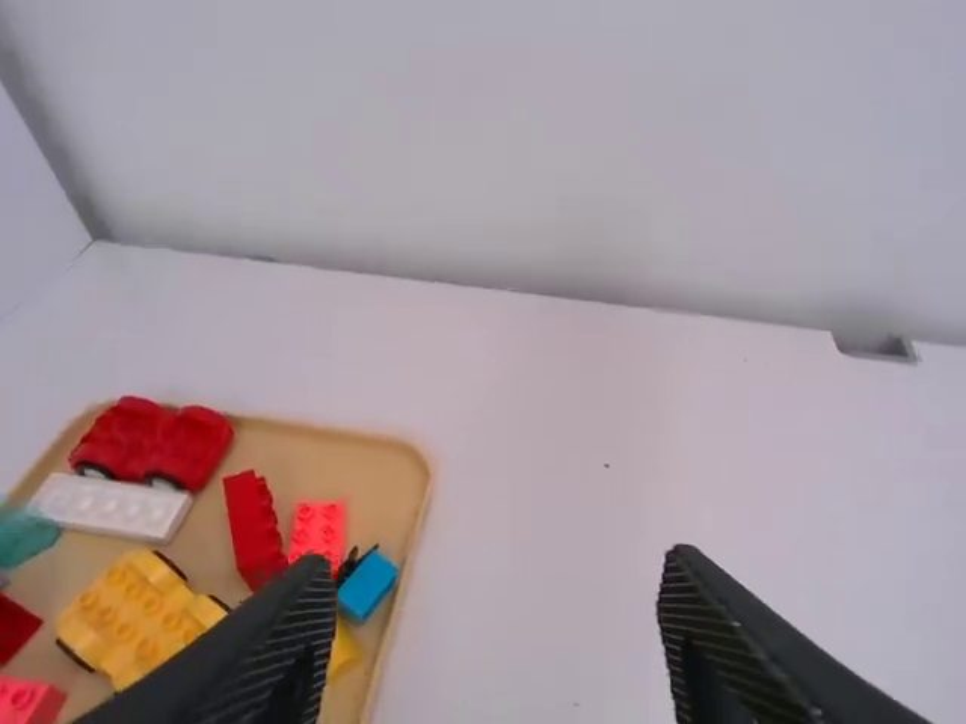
Question: Tap the brighter red block near (319,531) on its side nearest the yellow car-shaped block near (138,616). Does it scoot left or right as the camera sees it?
Answer: right

Question: Measured horizontally, which is nearer the left border of the photo: the yellow car-shaped block near (138,616) or the brighter red block near (319,531)?
Answer: the yellow car-shaped block

Question: Would at least one of these be false in the camera view: 'the dark red block near (254,528) is left of the gripper', 'the gripper is right of the dark red block near (254,528)'?
Answer: no

